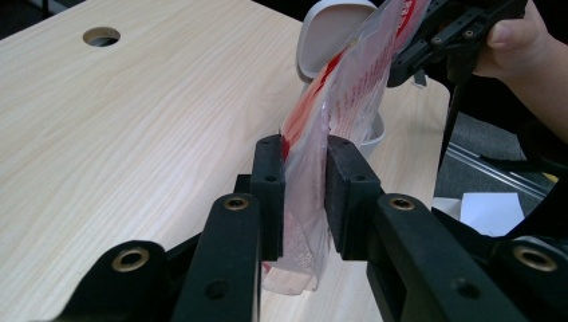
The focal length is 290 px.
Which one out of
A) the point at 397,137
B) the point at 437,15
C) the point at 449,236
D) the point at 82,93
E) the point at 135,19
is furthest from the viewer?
the point at 135,19

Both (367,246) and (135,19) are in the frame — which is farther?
(135,19)

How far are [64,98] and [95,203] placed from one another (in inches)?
6.12

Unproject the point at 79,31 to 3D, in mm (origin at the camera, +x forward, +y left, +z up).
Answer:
(423, 299, 190)

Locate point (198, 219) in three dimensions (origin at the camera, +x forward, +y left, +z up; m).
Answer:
(0.297, 0.087, -0.059)

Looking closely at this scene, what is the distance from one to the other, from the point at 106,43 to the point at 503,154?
1608 millimetres

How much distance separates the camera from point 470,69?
0.30 metres

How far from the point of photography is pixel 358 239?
8.6cm

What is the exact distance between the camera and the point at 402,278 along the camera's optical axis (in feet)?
0.20

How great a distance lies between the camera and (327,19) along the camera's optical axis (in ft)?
0.81

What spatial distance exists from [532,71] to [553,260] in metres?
0.34

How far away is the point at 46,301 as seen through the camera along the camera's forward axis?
0.24m

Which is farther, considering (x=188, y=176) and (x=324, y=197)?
(x=188, y=176)

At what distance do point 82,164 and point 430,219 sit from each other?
34.5 centimetres

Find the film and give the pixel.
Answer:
[304, 201]

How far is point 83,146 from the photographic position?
1.048 ft

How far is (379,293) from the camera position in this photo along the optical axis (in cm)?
7.4

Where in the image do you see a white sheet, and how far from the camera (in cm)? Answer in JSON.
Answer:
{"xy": [493, 212], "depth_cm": 100.1}

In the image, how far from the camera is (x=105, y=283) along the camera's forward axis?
0.178 feet
